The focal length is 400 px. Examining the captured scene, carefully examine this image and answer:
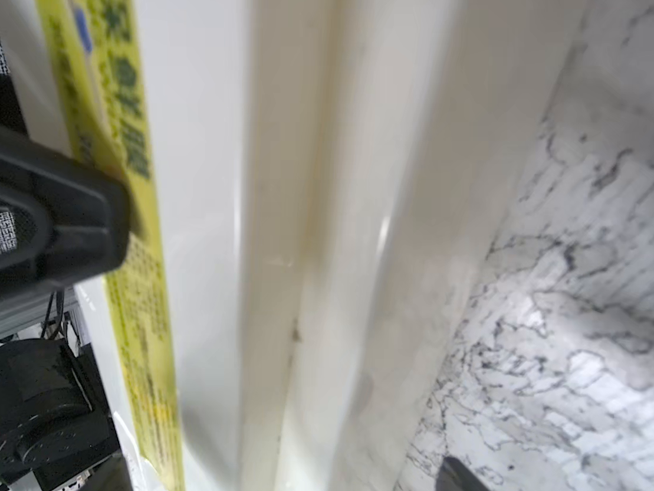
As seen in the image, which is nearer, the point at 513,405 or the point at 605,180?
the point at 605,180

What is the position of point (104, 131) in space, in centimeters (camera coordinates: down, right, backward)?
(-1.9, -4.1, -6.9)

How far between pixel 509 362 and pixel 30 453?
307 mm

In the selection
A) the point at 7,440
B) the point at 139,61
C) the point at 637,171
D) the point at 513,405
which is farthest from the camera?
the point at 7,440

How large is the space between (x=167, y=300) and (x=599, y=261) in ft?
0.330

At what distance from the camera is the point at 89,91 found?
0.218 feet

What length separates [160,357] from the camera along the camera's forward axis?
0.292ft

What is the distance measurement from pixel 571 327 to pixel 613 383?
16 millimetres

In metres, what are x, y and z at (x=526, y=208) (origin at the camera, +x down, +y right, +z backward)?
(-0.009, 0.051, -0.110)

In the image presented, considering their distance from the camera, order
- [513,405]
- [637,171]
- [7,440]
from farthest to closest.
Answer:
[7,440], [513,405], [637,171]

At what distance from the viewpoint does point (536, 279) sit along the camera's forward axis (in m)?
0.113

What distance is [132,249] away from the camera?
7.8 centimetres

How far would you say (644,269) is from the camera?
97mm

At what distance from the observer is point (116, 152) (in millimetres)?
69

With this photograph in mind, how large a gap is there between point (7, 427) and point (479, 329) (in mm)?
306

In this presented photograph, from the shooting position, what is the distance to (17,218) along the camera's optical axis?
0.214 feet

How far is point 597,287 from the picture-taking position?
0.104 m

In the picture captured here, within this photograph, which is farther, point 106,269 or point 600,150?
point 600,150

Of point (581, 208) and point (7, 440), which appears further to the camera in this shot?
point (7, 440)

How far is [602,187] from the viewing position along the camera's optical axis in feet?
0.321

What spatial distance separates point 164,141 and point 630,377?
11.9cm

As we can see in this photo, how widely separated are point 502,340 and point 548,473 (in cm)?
4.2

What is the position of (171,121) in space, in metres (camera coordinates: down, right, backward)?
(-0.017, -0.023, -0.056)
